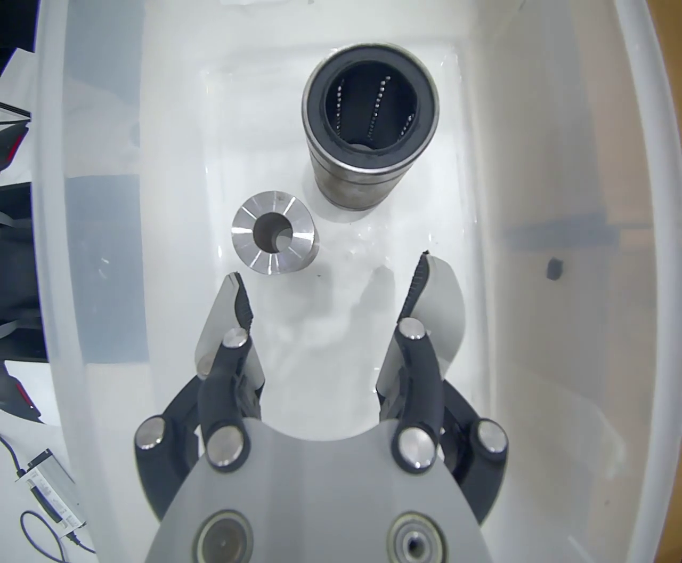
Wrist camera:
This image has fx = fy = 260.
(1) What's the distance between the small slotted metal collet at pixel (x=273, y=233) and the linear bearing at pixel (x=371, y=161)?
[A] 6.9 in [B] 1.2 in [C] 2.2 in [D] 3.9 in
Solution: [C]
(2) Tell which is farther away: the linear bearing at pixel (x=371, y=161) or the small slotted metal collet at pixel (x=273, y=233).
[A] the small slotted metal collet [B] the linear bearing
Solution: [A]
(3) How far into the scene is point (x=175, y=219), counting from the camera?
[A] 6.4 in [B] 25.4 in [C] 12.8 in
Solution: [A]
